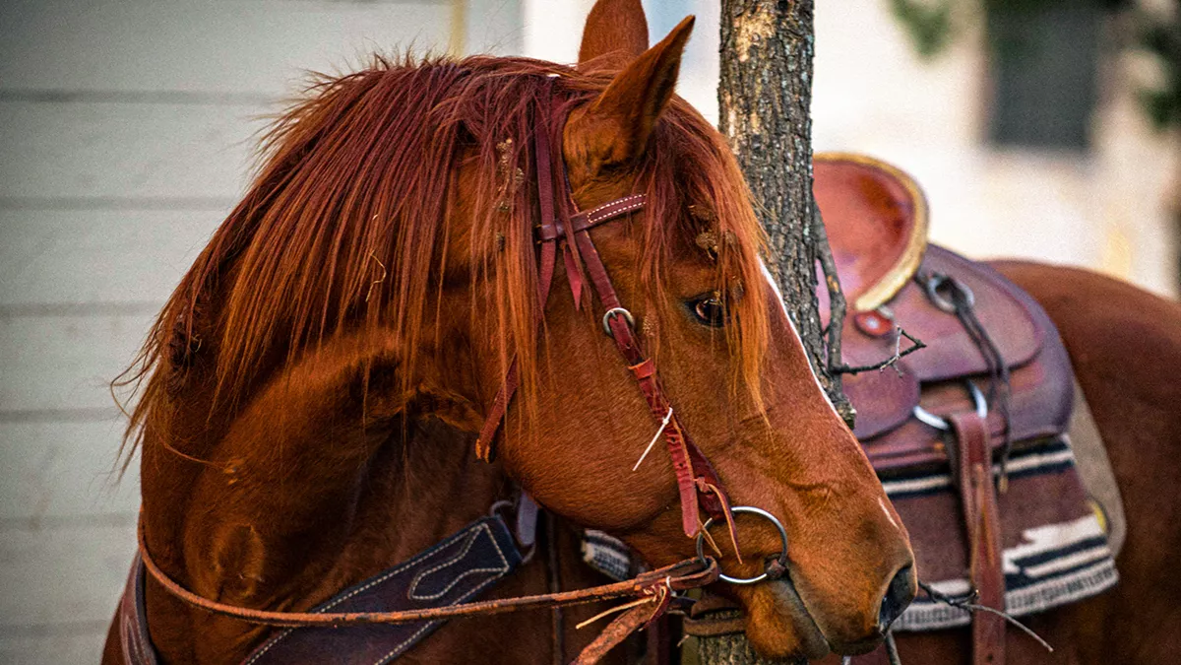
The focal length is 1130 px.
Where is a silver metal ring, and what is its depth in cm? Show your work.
Position in the image: (746, 512)
Endpoints: (697, 551), (786, 535)
Size in pixels = sqrt((786 - 697)^2 + (551 - 535)^2) = 90 px
Actual size ≈ 9.1 cm
Distance = focal length * actual size / size in pixels = 1130 * 9.1 / 90 = 114.3 cm
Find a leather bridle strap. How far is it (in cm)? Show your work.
Position in the image: (621, 333)
Endpoints: (539, 112), (734, 549)
Size in pixels = sqrt((734 - 539)^2 + (549 - 112)^2) = 479 px
Actual size ≈ 47.3 cm
Distance = focal length * actual size / size in pixels = 1130 * 47.3 / 479 = 111.6 cm
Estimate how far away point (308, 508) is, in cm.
126.2
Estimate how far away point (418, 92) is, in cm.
119.7
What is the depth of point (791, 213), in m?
1.353
